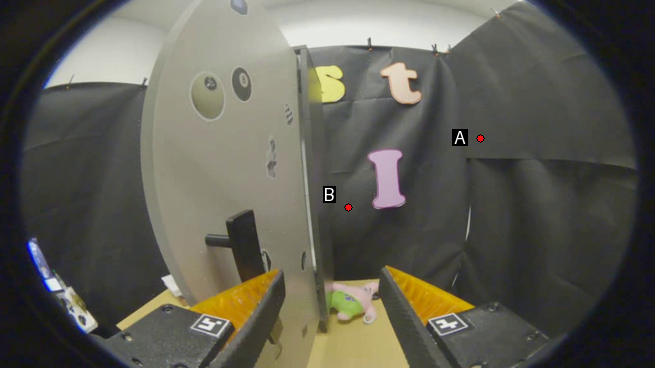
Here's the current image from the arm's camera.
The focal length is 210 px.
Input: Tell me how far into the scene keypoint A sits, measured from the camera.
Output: 72.1 centimetres.
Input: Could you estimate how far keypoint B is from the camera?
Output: 100.3 centimetres.
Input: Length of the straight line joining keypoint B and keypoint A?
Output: 73.9 centimetres.
